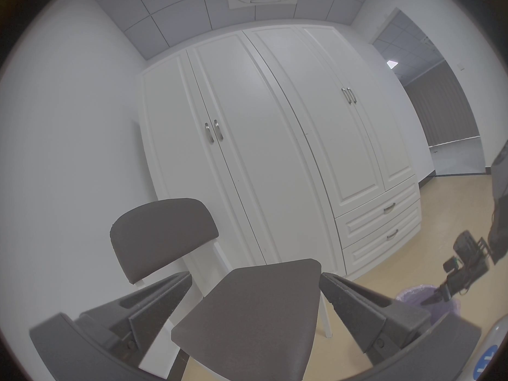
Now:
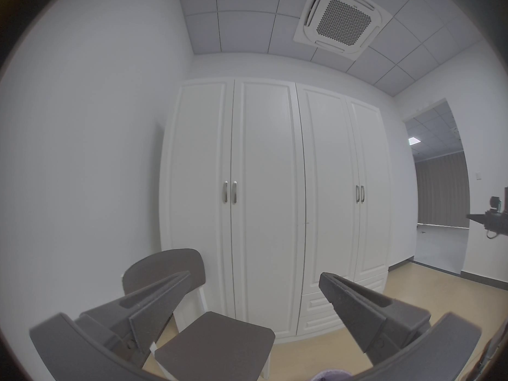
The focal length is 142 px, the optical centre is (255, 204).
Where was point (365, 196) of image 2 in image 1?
[356, 98]
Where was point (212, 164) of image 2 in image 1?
[189, 115]
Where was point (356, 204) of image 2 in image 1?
[350, 106]
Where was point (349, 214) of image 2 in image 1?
[347, 117]
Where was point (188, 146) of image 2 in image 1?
[162, 113]
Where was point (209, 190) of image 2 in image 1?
[193, 138]
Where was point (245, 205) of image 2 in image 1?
[233, 137]
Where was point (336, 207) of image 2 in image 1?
[329, 112]
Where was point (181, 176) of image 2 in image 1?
[164, 139]
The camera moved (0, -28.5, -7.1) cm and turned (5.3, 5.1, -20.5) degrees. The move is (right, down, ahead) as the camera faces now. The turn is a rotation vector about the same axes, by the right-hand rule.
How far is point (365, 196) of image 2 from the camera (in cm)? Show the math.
In image 1: (356, 98)
Lens distortion: too large to triangulate
Depth ≈ 78.4 cm
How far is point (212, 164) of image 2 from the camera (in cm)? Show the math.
In image 1: (189, 115)
Lens distortion: too large to triangulate
Depth ≈ 69.9 cm
